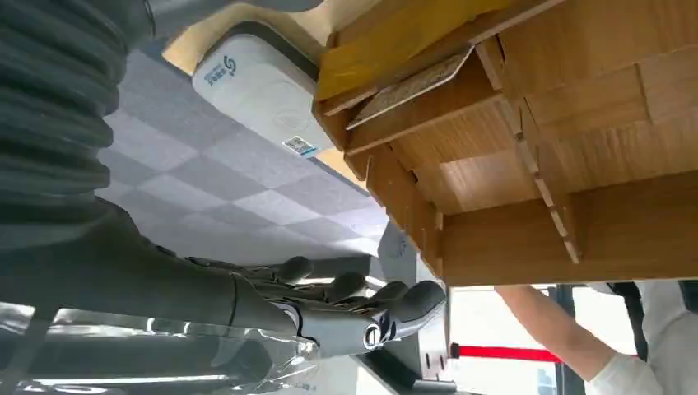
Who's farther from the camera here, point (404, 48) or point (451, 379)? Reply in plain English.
Farther: point (451, 379)
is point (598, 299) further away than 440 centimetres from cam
No
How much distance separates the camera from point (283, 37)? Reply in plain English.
Around 24.2 centimetres.
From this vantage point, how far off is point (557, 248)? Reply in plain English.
About 23.4 centimetres.
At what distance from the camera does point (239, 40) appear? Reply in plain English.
Close to 22.8 centimetres.
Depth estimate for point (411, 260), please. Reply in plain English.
Close to 135.6 centimetres.
